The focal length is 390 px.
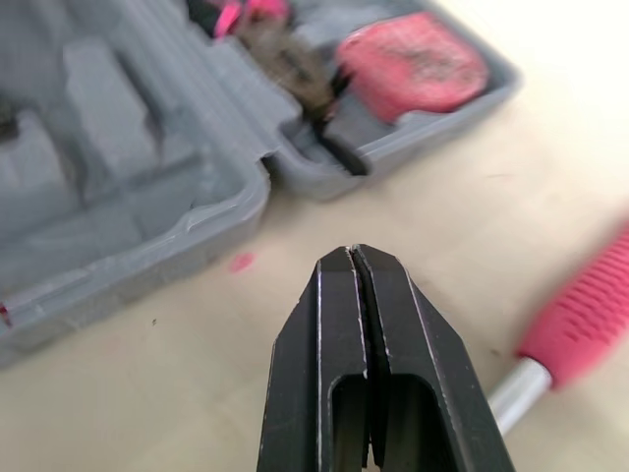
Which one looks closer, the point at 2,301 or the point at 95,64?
the point at 2,301

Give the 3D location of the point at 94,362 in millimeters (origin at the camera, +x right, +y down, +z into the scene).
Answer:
(-63, 36, 107)

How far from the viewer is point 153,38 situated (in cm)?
15.7

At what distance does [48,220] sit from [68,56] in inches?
2.88

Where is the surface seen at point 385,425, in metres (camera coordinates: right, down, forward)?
(0.011, 0.030, 0.060)

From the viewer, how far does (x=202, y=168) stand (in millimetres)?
137

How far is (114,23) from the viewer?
0.537 ft

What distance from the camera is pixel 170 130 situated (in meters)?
0.139

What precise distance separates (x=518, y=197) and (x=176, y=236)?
0.456 ft

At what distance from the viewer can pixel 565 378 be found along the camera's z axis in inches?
4.68

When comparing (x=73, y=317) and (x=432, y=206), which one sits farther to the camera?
(x=432, y=206)

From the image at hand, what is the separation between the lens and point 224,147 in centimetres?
13.6

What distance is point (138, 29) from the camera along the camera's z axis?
160mm

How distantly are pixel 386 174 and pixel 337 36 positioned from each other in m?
0.080

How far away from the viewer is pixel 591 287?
0.437 feet

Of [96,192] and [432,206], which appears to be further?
[432,206]

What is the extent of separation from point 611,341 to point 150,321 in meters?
0.147

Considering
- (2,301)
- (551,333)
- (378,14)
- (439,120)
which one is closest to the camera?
(2,301)

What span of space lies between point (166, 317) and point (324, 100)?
0.334 ft

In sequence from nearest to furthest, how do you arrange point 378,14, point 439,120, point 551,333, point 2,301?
point 2,301 → point 551,333 → point 439,120 → point 378,14

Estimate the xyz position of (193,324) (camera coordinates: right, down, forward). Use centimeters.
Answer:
(-3.8, 2.7, 11.7)

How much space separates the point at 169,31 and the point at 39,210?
0.089 metres

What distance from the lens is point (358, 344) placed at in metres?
0.061
